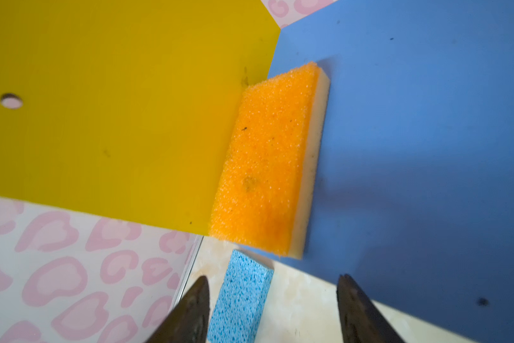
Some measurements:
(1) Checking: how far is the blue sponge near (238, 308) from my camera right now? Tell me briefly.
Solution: About 11.4in.
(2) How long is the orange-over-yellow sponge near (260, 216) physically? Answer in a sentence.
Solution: That's around 4.4in.
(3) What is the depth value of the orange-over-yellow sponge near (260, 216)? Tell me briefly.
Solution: 5.0in.
